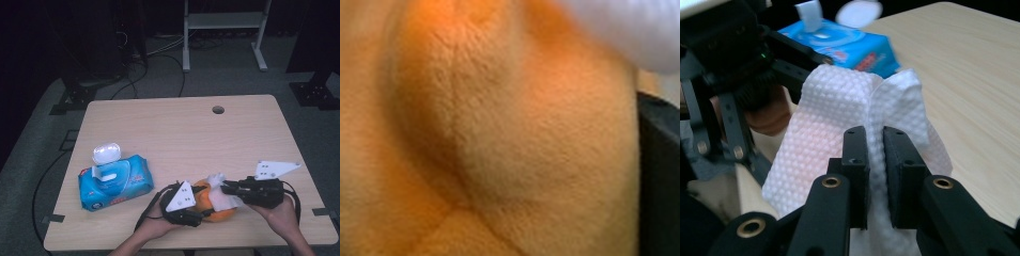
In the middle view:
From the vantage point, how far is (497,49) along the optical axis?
0.073 metres

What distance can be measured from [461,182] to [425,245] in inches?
0.41

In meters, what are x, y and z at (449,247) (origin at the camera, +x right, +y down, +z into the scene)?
(-0.009, 0.017, 0.076)

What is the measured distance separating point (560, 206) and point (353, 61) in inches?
1.52

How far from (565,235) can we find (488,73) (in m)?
0.026

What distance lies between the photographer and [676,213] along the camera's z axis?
8.3 cm

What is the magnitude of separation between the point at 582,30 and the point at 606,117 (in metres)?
0.015

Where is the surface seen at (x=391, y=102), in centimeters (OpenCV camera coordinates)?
(-1.8, -0.4, 7.6)

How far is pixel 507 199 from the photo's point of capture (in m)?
0.076

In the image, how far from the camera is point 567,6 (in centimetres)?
8.6

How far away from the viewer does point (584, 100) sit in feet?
0.262

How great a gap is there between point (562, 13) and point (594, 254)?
3.7cm

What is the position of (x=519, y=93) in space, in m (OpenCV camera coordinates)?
(0.001, -0.005, 0.076)

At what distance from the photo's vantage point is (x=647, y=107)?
0.098m

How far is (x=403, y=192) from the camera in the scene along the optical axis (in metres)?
0.076

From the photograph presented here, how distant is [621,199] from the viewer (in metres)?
0.083

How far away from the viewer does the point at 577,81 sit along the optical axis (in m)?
0.081
